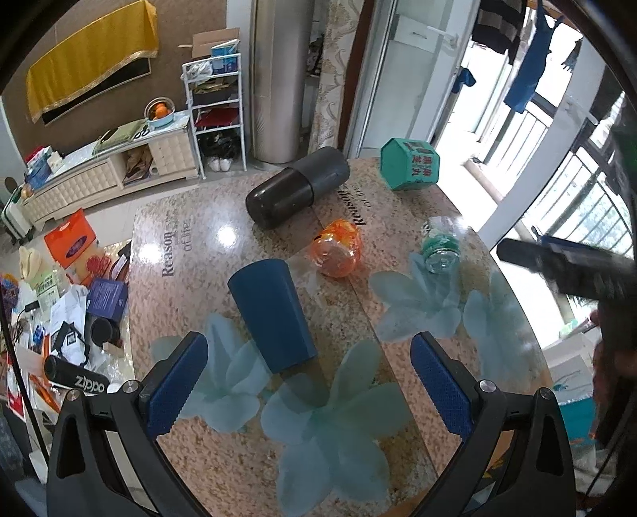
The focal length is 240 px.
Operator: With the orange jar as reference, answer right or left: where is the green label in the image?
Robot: right
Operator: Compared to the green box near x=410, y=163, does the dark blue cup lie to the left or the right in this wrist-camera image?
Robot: left
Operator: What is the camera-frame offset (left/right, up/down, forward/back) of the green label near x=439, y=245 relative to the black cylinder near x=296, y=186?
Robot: right by 21.5 cm, down by 8.6 cm, back by 1.2 cm
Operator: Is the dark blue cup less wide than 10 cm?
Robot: yes
